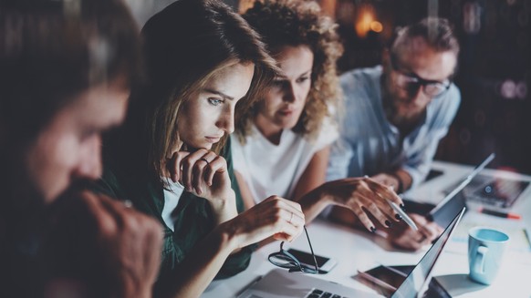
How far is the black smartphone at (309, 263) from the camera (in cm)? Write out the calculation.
Edge pixels: (287, 251), (335, 265)
True size across the line of sight ~ 14.0 cm
Size in pixels = sqrt((335 - 287)**2 + (265 - 251)**2) = 50 px
Focal length ~ 460 px
Depth = focal length * true size / size in pixels = 460 * 14.0 / 50 = 128.8 cm
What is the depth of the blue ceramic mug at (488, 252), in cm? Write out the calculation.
Edge pixels: (488, 227), (488, 285)
True size across the line of sight ~ 14.6 cm
Size in pixels = 285 - 227 = 58 px
Depth = focal length * true size / size in pixels = 460 * 14.6 / 58 = 115.8 cm
